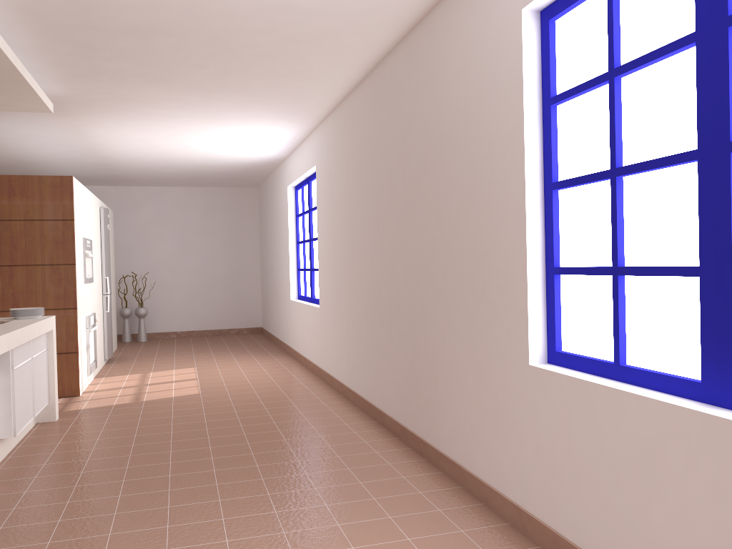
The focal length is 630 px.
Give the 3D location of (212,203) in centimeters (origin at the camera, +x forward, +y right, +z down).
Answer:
(1067, -258, -120)

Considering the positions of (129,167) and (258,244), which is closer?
(129,167)

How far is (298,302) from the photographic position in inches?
296

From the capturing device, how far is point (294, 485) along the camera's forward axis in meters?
3.28

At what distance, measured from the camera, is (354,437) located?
4.17 m

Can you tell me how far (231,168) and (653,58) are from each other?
7299mm

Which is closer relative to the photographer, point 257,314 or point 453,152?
point 453,152

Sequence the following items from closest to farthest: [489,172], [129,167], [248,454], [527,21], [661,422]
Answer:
[661,422]
[527,21]
[489,172]
[248,454]
[129,167]

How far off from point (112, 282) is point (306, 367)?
3532 mm

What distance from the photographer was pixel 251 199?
10.8m

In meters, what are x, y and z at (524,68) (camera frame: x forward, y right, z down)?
(2.55, 0.64, -0.83)

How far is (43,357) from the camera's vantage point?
182 inches

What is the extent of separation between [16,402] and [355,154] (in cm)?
288

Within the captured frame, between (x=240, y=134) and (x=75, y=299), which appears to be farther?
(x=240, y=134)

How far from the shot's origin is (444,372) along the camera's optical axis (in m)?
3.39

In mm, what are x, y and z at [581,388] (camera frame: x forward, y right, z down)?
(2236, 760, 402)

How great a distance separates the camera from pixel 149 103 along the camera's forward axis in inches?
205

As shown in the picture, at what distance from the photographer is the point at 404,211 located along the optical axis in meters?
3.93

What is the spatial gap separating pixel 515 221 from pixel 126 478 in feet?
8.12

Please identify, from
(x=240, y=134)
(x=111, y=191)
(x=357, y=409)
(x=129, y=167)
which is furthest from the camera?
(x=111, y=191)

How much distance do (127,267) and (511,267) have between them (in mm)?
8836

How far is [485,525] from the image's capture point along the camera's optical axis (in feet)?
8.94

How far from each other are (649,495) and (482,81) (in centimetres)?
185
